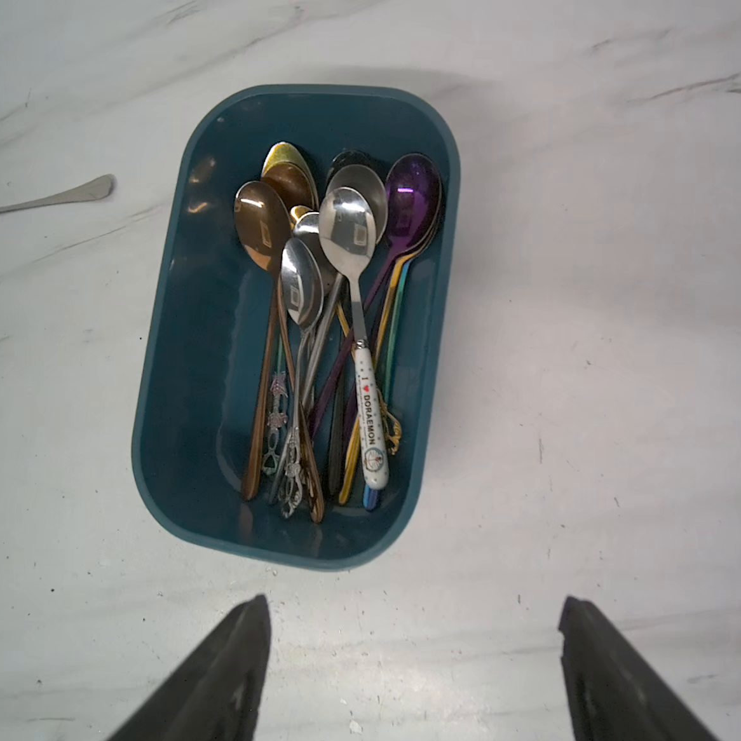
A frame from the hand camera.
> By how much, and which way, is the teal storage box located at 196,369 off to the side of the gripper? Round it.
14cm left
> Determine the axial distance between the fingertips and the teal storage box located at 196,369. Round it.
~18cm
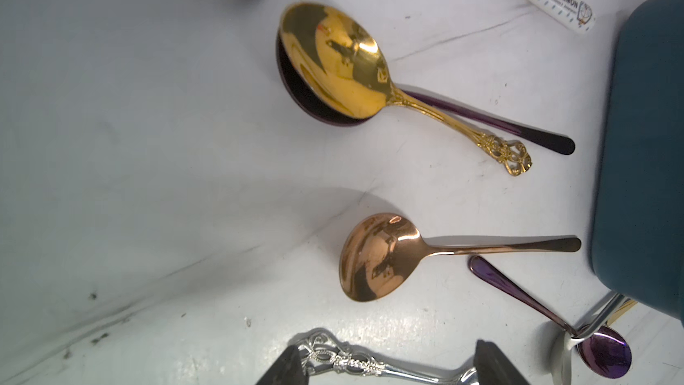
> Determine the axial distance between the fingertips and the copper spoon located at 380,255. Round it.
~4cm
